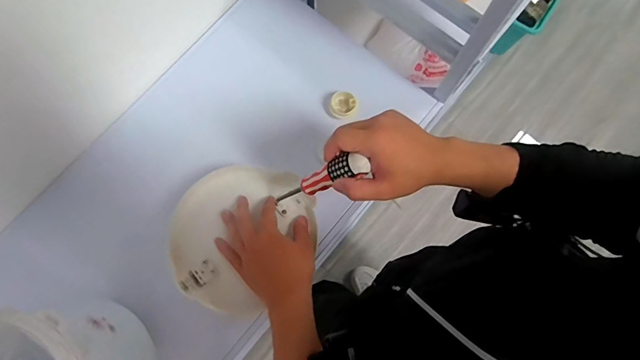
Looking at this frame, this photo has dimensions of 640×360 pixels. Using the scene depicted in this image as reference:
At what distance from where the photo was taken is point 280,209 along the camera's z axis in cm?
55.4

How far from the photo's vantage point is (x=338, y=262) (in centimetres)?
146.4

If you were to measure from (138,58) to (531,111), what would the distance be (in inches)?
71.16

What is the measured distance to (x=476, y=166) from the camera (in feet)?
1.302

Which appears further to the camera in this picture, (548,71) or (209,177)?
(548,71)

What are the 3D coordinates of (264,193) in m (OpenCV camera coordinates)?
(-0.083, 0.021, 0.562)

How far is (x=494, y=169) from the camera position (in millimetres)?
395

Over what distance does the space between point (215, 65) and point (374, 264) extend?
1.003 m

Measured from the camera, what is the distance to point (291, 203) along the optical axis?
558 mm

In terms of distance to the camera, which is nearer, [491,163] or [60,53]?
[491,163]

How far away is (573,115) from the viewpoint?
5.851 feet

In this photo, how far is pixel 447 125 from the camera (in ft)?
5.416

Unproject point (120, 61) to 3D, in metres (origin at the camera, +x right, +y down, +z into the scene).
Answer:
(-0.368, -0.218, 0.692)

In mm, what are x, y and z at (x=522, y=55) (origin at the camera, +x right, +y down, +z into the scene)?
(970, -593, 1756)

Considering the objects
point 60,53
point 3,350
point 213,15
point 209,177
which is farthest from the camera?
point 213,15

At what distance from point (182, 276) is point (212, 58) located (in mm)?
443

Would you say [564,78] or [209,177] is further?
[564,78]

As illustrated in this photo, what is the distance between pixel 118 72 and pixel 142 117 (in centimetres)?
9.0

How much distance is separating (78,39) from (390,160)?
0.584 m

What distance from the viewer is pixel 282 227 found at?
54.7 centimetres

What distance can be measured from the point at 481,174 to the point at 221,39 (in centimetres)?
57.4

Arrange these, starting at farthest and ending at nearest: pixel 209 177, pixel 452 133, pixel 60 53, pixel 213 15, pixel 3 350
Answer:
pixel 452 133 → pixel 213 15 → pixel 60 53 → pixel 209 177 → pixel 3 350

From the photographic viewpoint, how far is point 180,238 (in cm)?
52.8
